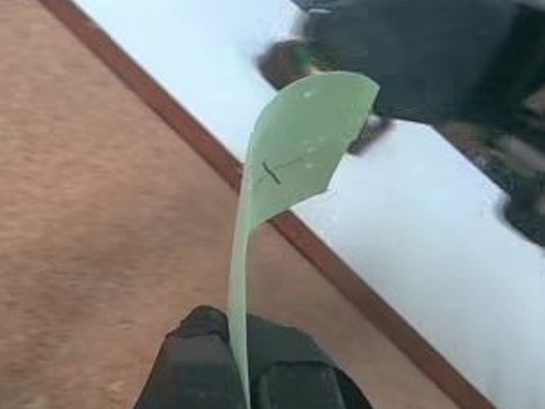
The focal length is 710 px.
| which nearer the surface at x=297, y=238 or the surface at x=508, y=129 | The surface at x=508, y=129 |
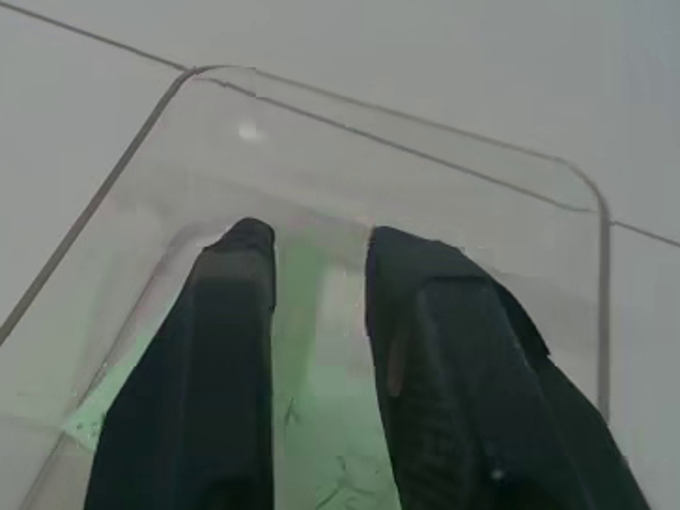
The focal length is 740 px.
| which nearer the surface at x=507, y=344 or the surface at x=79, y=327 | The surface at x=507, y=344 |
